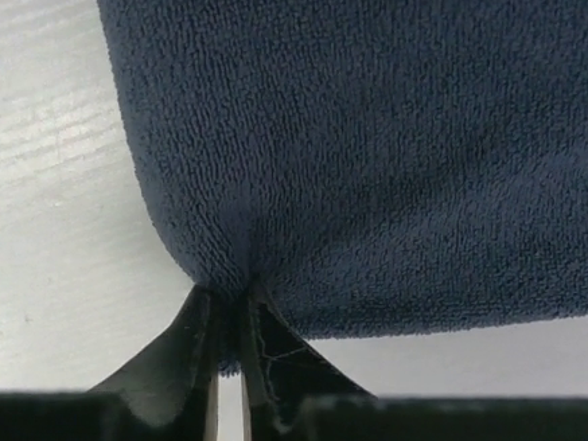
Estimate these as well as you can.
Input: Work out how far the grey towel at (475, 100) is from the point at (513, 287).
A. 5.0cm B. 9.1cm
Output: A. 5.0cm
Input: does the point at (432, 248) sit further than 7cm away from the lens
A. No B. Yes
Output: B. Yes
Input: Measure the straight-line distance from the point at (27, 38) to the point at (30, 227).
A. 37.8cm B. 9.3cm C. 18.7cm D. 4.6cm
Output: D. 4.6cm
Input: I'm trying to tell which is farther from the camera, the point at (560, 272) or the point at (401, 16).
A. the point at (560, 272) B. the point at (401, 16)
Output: A. the point at (560, 272)
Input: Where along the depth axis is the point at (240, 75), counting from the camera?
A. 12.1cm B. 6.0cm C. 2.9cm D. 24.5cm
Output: A. 12.1cm
